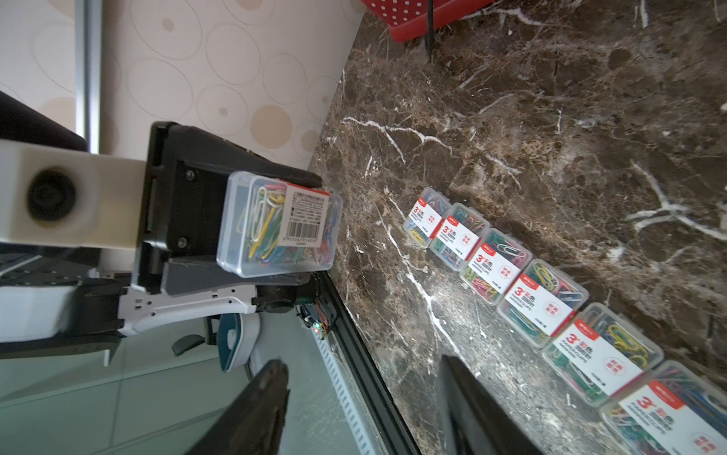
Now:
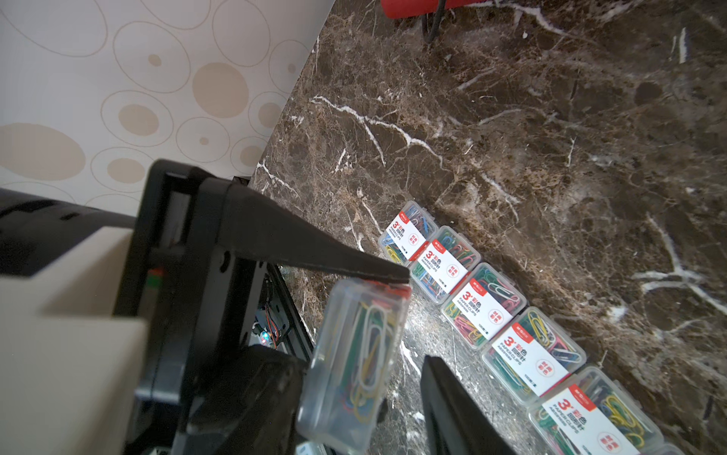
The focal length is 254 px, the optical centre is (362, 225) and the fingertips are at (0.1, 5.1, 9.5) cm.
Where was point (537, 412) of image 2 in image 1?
[552, 353]
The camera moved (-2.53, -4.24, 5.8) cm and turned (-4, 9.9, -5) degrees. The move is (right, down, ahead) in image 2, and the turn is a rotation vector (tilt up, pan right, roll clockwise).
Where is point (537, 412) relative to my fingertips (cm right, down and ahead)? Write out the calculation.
Match in image 1: (552, 353)
Lens distortion: small
With the camera's turn undone = (552, 353) rotated by (4, -9.9, 5) degrees = (477, 332)
Shift in y = 332 − 412 = -80 px
Pixels from centre = 332 − 225 = 107 px
Depth = (focal length × move down − pixels from centre × move ahead) ÷ shift = (254 × (-4.24) − 107 × 5.8) ÷ (-80) = (-1076.96 − 620.6) ÷ (-80) = -1697.56 ÷ (-80) = 21.2 cm
Right of the camera ≈ 14.6 cm
Down from the camera ≈ 14.6 cm
Offset = (right, down, depth) − fingertips = (14.6, 14.6, 21.2) − (0.1, 5.1, 9.5) = (14.5, 9.5, 11.7) cm
Between the fingers? no
